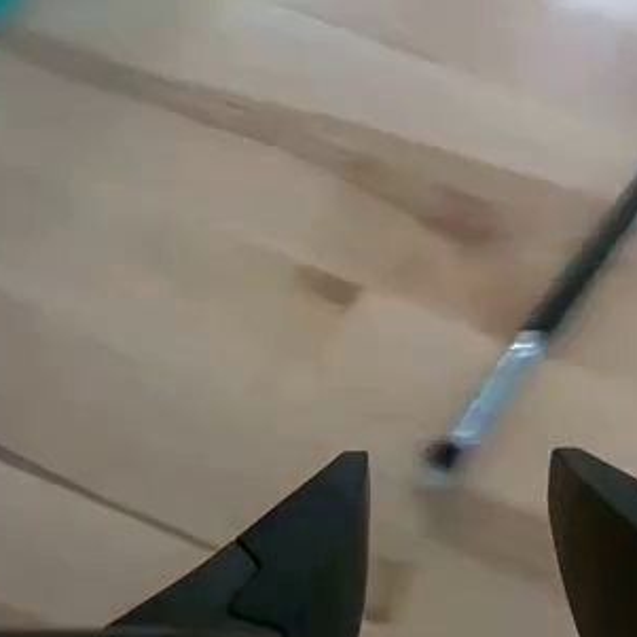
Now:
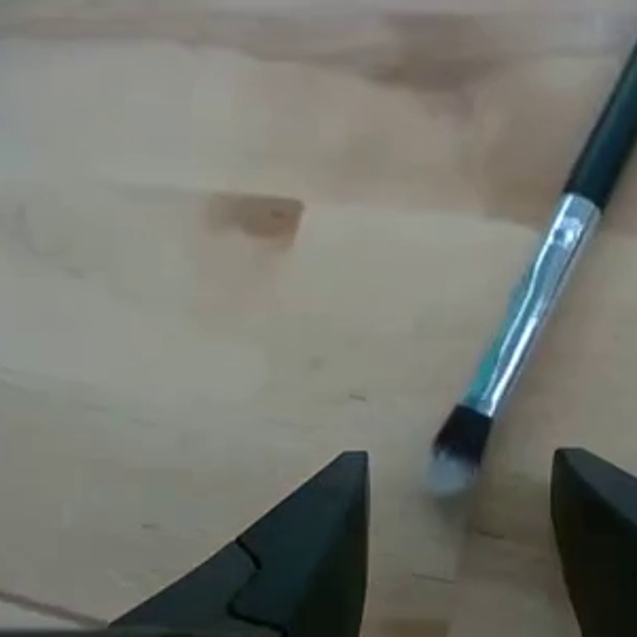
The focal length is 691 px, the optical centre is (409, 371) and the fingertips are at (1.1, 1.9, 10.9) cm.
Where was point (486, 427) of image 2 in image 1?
[457, 456]
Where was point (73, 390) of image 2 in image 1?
[169, 368]
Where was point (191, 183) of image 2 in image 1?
[282, 251]
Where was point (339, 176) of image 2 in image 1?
[387, 277]
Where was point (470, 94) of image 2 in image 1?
[479, 250]
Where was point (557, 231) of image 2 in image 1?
[516, 349]
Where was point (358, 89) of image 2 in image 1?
[411, 226]
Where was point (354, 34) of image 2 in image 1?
[415, 190]
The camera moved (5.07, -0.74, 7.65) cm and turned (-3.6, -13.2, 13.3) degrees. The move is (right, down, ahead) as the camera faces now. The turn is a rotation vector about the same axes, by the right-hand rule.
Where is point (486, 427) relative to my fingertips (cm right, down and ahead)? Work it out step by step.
In image 1: (457, 456)
Lens distortion: small
Without the rotation = (457, 456) rotated by (3.6, 13.2, -13.3) degrees = (635, 383)
Disparity in x = 635 - 486 = 149 px
Pixels from centre = 635 - 409 = 226 px
Depth = (focal length * move right - pixels from centre * move ahead) / disparity = (691 * 5.07 - 226 * 7.65) / 149 = (3503.37 - 1728.9) / 149 = 1774.47 / 149 = 11.9 cm
Right of the camera = (x - centre x) * depth / focal length = (486 - 409) * 11.9 / 691 = 1.3 cm
Down from the camera = (y - centre y) * depth / focal length = (427 - 371) * 11.9 / 691 = 1.0 cm
Offset = (right, down, depth) - fingertips = (1.3, 1.0, 11.9) - (1.1, 1.9, 10.9) = (0.2, -0.9, 1.0) cm
Would the fingertips close on that exact spot? maybe
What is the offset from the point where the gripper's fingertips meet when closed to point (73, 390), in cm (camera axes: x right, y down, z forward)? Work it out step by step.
In image 1: (169, 368)
Lens distortion: small
Without the rotation = (169, 368) rotated by (3.6, 13.2, -13.3) degrees = (336, 361)
Disparity in x = 336 - 73 = 263 px
Pixels from centre = 336 - 409 = -73 px
Depth = (focal length * move right - pixels from centre * move ahead) / disparity = (691 * 5.07 - (-73) * 7.65) / 263 = (3503.37 - (-558.45)) / 263 = 4061.82 / 263 = 15.4 cm
Right of the camera = (x - centre x) * depth / focal length = (73 - 409) * 15.4 / 691 = -7.5 cm
Down from the camera = (y - centre y) * depth / focal length = (390 - 371) * 15.4 / 691 = 0.4 cm
Offset = (right, down, depth) - fingertips = (-7.5, 0.4, 15.4) - (1.1, 1.9, 10.9) = (-8.6, -1.5, 4.5) cm
Would the fingertips close on that exact spot? no
